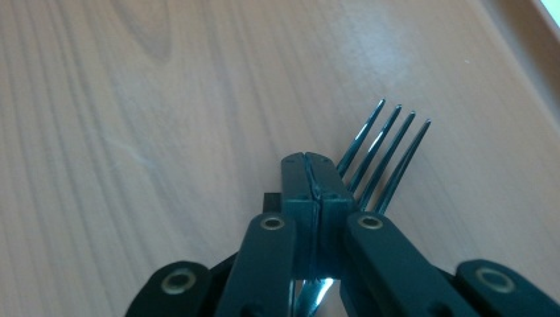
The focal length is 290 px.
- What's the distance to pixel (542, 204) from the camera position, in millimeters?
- Looks like 111 mm.
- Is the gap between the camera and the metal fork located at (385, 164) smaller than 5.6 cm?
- No.
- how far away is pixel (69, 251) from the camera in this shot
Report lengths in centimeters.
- Somewhere near 10.9 cm.
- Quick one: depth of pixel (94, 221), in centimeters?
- The depth is 11.1 cm.
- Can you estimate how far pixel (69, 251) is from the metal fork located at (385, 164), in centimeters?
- Somewhere around 12.7 cm.
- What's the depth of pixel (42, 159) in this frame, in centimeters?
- Pixel (42, 159) sits about 11.6 cm away.
